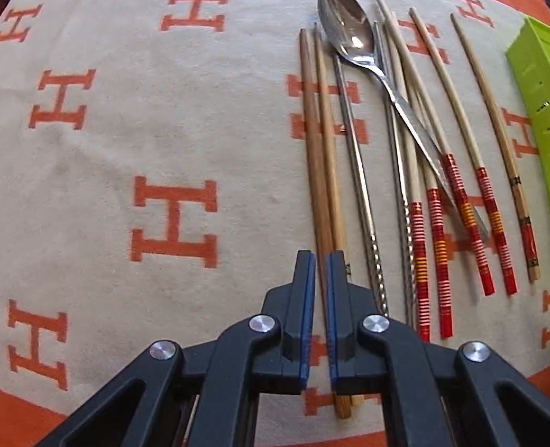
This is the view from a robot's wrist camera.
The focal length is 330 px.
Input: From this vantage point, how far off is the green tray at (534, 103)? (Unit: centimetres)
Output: Approx. 19.6 centimetres
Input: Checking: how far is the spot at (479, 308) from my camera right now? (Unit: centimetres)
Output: Approx. 16.8 centimetres
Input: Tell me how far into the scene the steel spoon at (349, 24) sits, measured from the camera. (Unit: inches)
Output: Approx. 7.1 inches
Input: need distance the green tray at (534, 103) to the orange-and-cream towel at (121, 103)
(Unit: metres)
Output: Approx. 0.315 metres
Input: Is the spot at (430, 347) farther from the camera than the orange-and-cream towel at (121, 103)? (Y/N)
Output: N
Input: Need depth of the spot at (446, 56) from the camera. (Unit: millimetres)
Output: Approx. 206 millimetres
